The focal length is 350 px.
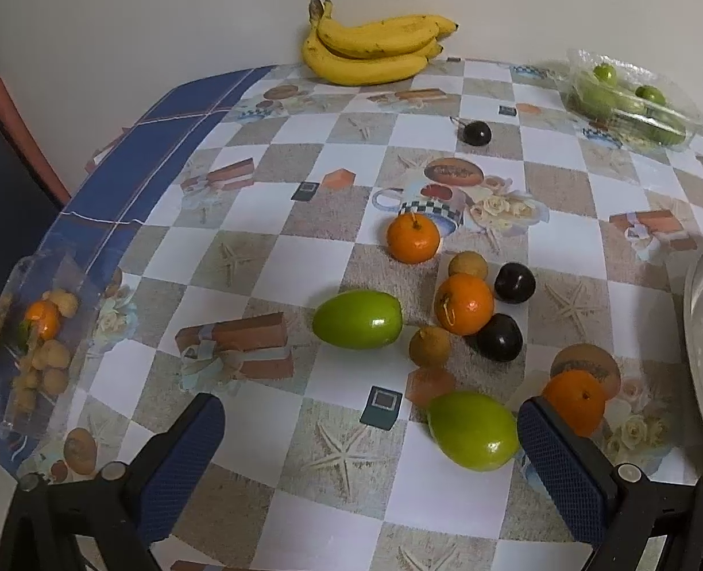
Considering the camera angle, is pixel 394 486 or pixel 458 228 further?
pixel 458 228

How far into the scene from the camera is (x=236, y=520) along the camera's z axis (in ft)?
0.570

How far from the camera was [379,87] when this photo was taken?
409 millimetres

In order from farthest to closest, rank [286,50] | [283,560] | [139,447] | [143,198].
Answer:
[286,50] > [143,198] > [139,447] > [283,560]

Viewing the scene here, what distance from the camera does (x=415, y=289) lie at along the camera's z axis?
0.791ft

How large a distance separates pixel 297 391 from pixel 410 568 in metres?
0.130

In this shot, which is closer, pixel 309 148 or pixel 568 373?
pixel 568 373

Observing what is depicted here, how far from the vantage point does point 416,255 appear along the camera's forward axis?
0.235m

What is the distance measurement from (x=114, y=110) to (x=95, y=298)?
67.5 cm

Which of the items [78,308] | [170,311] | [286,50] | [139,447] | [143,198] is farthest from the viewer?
[286,50]

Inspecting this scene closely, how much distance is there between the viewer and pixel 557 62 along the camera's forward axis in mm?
384

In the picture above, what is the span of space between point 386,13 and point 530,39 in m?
0.214

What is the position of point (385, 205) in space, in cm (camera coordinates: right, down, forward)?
(2.8, -6.7, 28.6)

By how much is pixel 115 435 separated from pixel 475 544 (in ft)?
0.872

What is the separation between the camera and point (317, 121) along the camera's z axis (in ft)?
1.233

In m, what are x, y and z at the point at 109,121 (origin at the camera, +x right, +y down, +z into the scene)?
(-0.646, -0.434, 0.699)

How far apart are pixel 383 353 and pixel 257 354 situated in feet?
0.285

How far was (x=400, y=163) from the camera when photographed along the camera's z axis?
31.2 centimetres

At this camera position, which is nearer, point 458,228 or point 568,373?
point 568,373

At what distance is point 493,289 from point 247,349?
0.579 feet

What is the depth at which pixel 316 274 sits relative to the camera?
0.262 metres

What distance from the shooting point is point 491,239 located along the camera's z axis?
25.3 centimetres

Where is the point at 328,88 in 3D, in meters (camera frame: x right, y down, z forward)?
(-0.033, -0.268, 0.427)
